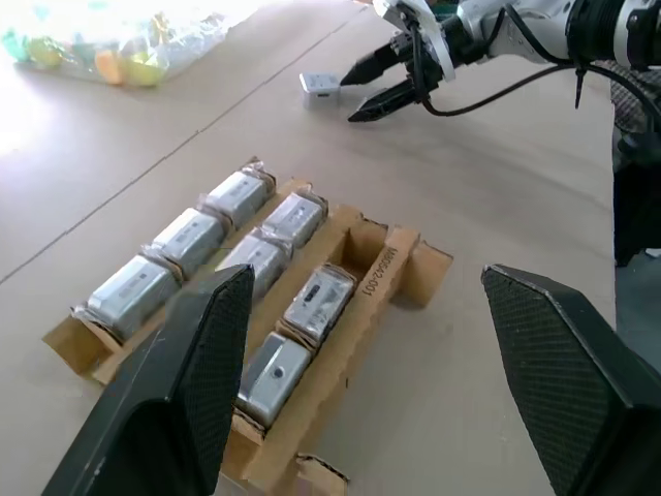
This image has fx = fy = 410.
Input: Is distance camera to point [303, 233] smaller than 20 inches? Return a boolean.
Output: true
Input: Locate a pale tabletop with one point. Don't guess: give "null" if it isn't shown.
Output: [495, 196]
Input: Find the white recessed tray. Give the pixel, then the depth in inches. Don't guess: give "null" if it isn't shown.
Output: null
Input: Point to a cardboard tray. Don't guess: give "null" if it isn't shown.
Output: [366, 301]
